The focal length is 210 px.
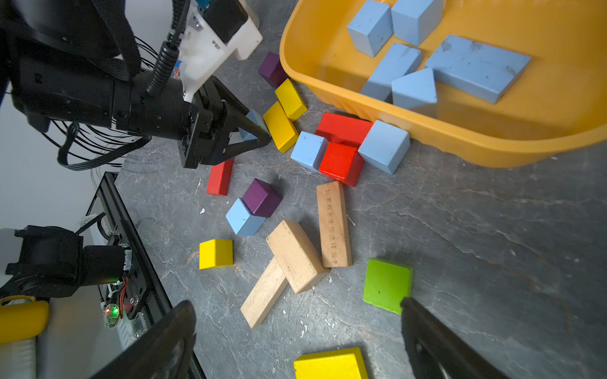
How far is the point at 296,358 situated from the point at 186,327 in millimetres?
163

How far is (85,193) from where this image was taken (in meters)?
0.580

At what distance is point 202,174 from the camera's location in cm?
35.2

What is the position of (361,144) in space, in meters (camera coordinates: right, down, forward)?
(0.062, -0.039, 0.203)

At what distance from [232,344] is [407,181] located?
0.255 m

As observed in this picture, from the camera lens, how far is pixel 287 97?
27.0 centimetres

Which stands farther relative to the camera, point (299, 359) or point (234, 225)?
point (234, 225)

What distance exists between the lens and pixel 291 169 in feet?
0.847

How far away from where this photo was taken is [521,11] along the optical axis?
167 millimetres

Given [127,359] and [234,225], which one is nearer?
[127,359]

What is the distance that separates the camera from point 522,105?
6.12 inches

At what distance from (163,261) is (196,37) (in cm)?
32.9

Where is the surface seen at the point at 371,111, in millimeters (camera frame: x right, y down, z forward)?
(62, -59, 176)

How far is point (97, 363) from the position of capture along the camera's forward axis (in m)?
0.392

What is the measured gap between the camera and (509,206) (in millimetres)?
150

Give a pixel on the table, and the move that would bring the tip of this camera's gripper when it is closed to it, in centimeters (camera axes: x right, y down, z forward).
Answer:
(288, 172), offset (-1.1, -6.9, 16.5)

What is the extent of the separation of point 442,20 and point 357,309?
10.22 inches

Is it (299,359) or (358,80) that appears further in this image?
(358,80)
